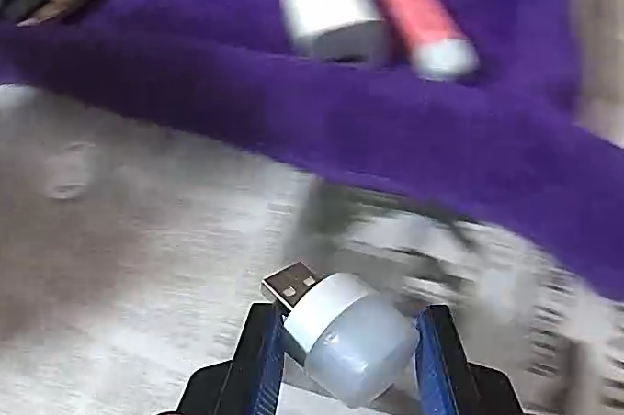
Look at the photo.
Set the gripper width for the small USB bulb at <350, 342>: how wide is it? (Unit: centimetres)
2.1 cm
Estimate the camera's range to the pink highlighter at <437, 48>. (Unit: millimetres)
192 mm
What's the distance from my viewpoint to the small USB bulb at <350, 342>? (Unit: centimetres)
10.8 cm
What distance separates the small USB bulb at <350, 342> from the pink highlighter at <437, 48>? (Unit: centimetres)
11.8 cm
